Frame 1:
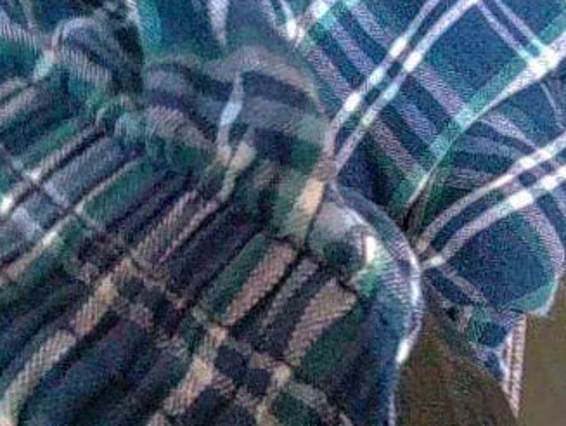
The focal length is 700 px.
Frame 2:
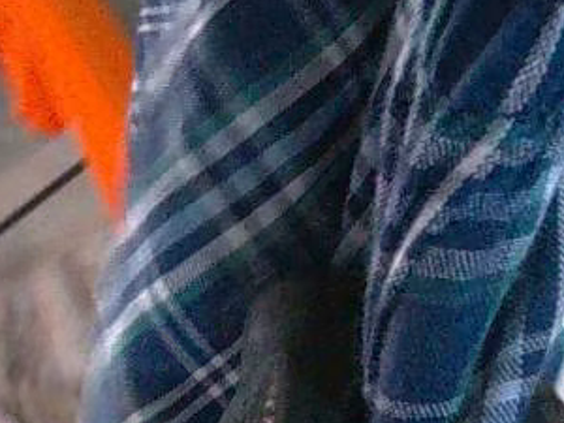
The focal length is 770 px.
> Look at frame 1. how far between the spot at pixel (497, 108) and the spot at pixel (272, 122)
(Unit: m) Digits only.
0.040
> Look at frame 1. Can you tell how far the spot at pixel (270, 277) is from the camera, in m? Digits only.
0.071
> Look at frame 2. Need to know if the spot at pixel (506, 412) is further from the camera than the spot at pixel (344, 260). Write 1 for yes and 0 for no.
0
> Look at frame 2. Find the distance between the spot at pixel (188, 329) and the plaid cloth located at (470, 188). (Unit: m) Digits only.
0.062
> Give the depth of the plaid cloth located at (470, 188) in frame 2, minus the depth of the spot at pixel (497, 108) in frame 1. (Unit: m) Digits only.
-0.041
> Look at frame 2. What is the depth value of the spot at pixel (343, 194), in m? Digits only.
0.099
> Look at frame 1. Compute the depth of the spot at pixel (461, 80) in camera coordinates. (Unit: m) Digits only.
0.096
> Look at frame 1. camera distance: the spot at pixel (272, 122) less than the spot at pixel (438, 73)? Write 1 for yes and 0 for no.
1
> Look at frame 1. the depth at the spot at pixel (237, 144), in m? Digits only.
0.074
